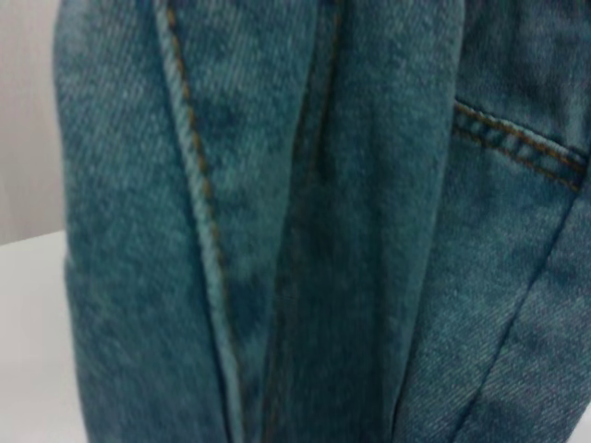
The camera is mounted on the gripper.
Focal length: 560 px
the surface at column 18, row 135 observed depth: 806 millimetres.
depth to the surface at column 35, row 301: 505 millimetres.
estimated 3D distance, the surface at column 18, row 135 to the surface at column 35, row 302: 398 millimetres.
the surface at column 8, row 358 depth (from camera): 414 millimetres.
